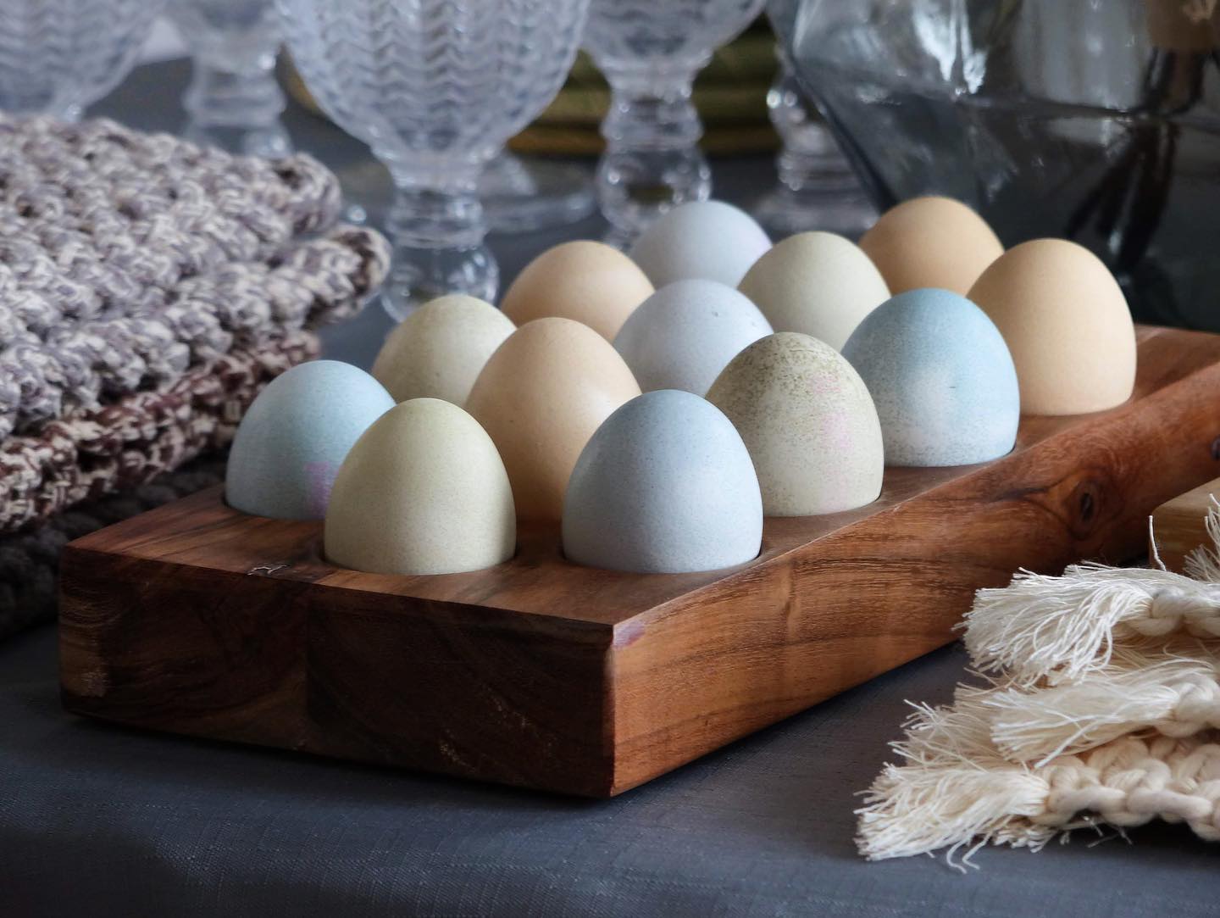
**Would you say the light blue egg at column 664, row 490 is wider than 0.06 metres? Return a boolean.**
false

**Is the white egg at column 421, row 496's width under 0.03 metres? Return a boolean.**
false

